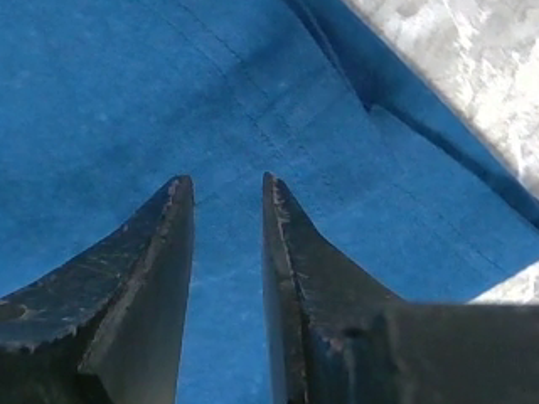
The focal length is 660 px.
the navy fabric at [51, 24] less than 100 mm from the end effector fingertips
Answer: yes
